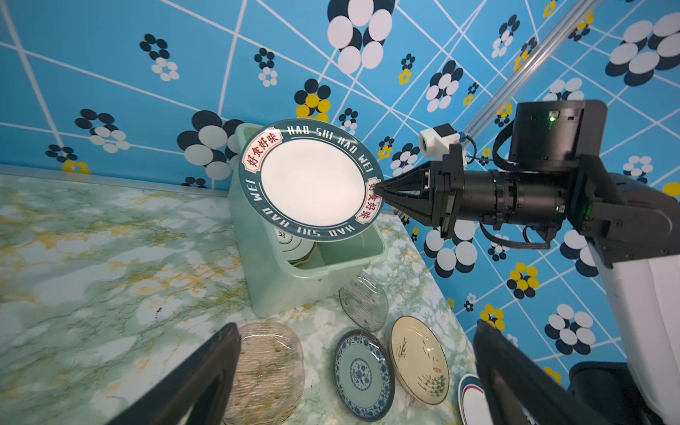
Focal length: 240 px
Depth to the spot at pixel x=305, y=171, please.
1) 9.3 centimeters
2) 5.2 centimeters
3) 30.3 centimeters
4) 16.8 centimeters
3) 30.3 centimeters
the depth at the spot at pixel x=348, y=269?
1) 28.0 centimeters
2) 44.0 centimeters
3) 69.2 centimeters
2) 44.0 centimeters
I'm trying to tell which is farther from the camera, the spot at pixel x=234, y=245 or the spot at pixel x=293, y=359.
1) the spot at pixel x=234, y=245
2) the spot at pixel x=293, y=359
1) the spot at pixel x=234, y=245
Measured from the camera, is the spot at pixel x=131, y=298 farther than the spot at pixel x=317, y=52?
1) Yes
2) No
2) No
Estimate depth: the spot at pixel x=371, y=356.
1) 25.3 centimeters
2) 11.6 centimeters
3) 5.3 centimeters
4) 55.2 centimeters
4) 55.2 centimeters
